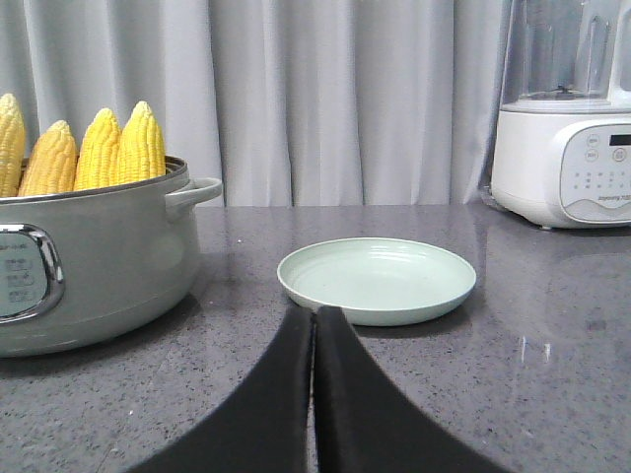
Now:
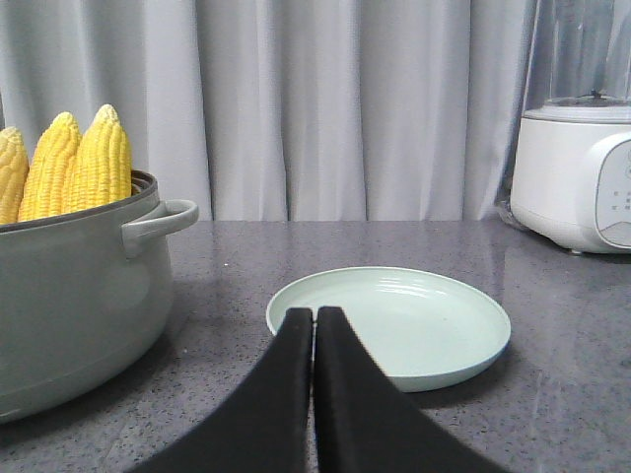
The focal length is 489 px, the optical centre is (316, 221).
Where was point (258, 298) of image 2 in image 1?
[269, 264]
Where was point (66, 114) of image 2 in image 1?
[107, 110]
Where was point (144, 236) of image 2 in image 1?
[181, 203]
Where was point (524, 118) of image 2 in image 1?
[501, 111]
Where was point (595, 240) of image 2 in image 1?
[560, 216]
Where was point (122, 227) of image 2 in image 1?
[164, 196]
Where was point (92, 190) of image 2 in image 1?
[135, 170]
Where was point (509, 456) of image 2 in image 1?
[467, 367]
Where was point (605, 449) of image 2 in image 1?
[542, 363]
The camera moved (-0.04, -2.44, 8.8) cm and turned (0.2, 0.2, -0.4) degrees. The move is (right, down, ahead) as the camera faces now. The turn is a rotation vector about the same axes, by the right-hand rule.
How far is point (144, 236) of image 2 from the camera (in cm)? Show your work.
Match in image 1: (181, 203)
Lens distortion: small
Without the rotation = (181, 203) rotated by (-0.2, -0.2, 0.4) degrees = (179, 204)
Disparity in x = 179 - 144 = 35 px
Pixels from centre = 179 - 316 = -137 px
Depth = (focal length * move right - pixels from centre * move ahead) / disparity = (489 * (-0.04) - (-137) * 8.8) / 35 = (-19.56 - (-1205.6)) / 35 = 1186.04 / 35 = 33.9 cm
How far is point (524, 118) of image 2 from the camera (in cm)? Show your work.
Match in image 1: (501, 111)
Lens distortion: small
Without the rotation = (501, 111) rotated by (-0.2, -0.2, 0.4) degrees = (500, 114)
Disparity in x = 500 - 524 = -24 px
Pixels from centre = 500 - 316 = 184 px
Depth = (focal length * move right - pixels from centre * move ahead) / disparity = (489 * (-0.04) - 184 * 8.8) / (-24) = (-19.56 - 1619.2) / (-24) = -1638.76 / (-24) = 68.3 cm
